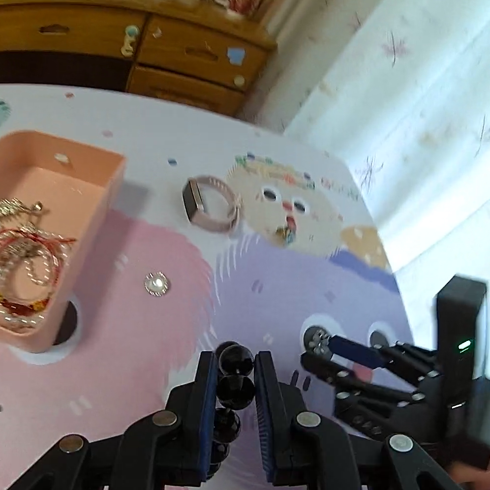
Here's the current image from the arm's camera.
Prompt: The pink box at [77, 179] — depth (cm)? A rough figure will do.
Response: Roughly 26 cm.

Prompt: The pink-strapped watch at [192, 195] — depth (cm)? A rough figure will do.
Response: I'd say 29 cm.

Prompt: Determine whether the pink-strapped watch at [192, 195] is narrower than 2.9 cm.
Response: No.

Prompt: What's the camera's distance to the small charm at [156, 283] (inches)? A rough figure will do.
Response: Around 10 in.

